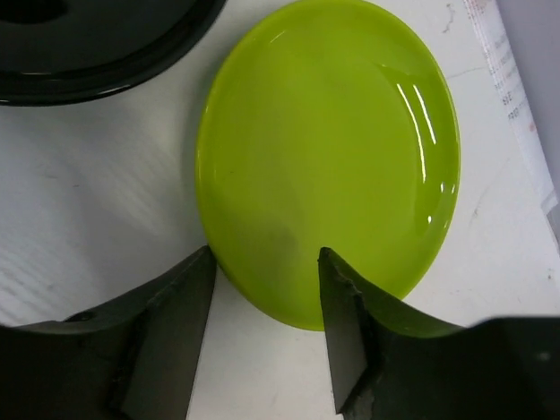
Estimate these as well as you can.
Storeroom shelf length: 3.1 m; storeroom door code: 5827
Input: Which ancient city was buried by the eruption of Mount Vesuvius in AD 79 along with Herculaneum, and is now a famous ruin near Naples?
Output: That city was Pompeii.
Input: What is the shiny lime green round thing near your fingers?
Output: It is a plate.
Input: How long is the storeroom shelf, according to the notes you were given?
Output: The storeroom shelf is 3.1 m long.
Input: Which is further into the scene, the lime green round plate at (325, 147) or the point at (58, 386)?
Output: the lime green round plate at (325, 147)
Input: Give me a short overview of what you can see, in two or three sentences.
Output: A glossy lime green plate lies on a pale surface, just beyond two dark gripper fingers. Part of a shiny black rounded object shows in the upper left corner. Along the right edge there is a strip of whitish material with some small print on it.
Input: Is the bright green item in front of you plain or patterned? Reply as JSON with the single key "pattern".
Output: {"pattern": "plain"}
